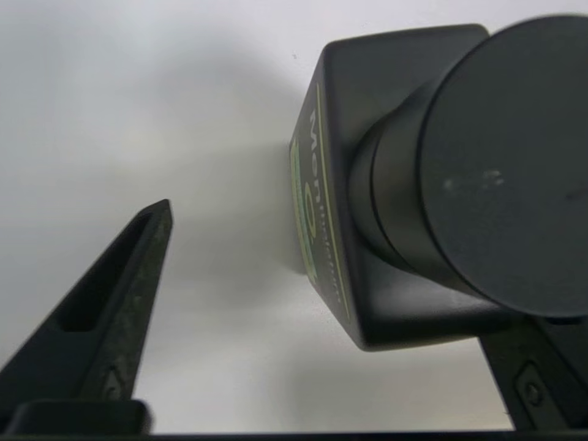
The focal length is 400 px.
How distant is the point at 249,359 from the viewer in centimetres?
17.9

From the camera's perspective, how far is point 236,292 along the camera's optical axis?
0.179 metres

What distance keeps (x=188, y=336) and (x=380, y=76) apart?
14.4cm

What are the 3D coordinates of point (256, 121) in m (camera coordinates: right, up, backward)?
(-0.018, 0.045, -0.181)

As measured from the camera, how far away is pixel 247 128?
18.1 centimetres

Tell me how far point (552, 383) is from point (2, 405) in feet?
0.318

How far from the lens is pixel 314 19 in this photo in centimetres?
18.5

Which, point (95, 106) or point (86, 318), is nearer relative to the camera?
point (86, 318)

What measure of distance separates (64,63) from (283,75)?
0.101 meters

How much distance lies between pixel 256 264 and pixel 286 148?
55mm

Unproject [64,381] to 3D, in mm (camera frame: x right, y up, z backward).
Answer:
(-38, -27, -62)

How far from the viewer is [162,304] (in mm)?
176

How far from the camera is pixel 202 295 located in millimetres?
178

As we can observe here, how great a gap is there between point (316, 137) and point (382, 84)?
18 millimetres

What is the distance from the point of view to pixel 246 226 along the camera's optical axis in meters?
0.180

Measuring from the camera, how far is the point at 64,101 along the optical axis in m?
0.174

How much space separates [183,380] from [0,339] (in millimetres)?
85

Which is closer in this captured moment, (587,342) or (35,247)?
(587,342)

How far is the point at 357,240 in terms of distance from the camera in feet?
0.254

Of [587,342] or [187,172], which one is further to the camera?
[187,172]

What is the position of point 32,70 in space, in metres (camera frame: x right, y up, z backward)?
(-0.120, 0.069, -0.173)
